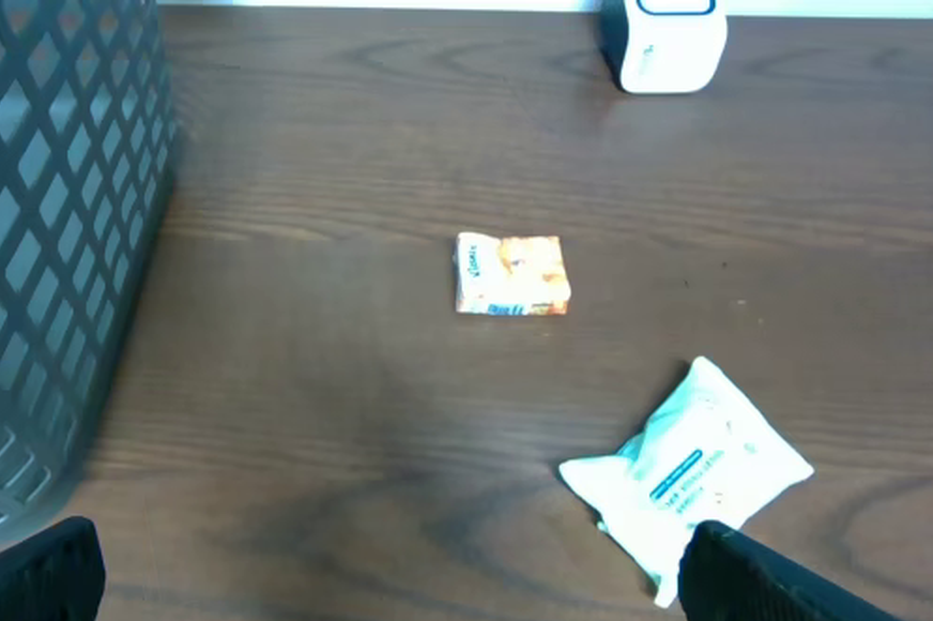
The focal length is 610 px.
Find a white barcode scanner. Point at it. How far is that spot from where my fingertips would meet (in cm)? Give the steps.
Where the fingertips would meet: at (382, 554), depth ~ 9.5 cm
White barcode scanner: at (665, 34), depth ~ 51.6 cm
Ahead = object depth - fingertip depth = 51.6 - 9.5 = 42.1 cm
Right of the fingertips ~ 23.8 cm
Down from the fingertips ~ -29.4 cm
Straight-line distance = sqrt(ahead**2 + right**2 + down**2) = sqrt(42.1**2 + 23.8**2 + (-29.4)**2) = 56.6 cm
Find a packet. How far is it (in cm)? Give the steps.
Location: (703, 469)
Edges: (613, 537), (754, 407)
Size in pixels = sqrt((754 - 613)**2 + (537 - 407)**2) = 192 px
Real size ~ 11.0 cm
Distance from the camera = focal length * real size / size in pixels = 610 * 11.0 / 192 = 34.9 cm
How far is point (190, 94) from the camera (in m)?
0.550
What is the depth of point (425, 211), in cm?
47.0
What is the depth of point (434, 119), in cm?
53.7
